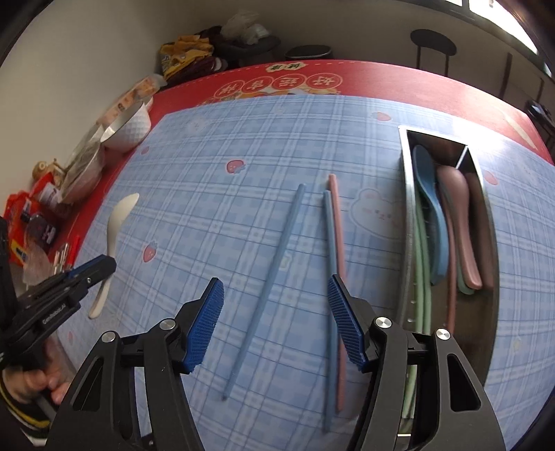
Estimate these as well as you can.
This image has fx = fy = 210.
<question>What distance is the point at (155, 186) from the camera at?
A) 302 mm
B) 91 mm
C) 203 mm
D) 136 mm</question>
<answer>A</answer>
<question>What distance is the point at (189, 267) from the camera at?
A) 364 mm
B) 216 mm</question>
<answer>B</answer>
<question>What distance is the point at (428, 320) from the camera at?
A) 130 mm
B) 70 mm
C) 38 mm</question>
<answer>A</answer>
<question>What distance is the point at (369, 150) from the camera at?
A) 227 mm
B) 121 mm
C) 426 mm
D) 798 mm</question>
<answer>A</answer>
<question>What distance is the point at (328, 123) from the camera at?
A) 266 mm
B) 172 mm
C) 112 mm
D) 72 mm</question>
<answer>A</answer>
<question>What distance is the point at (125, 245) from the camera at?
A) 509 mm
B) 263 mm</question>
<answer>B</answer>
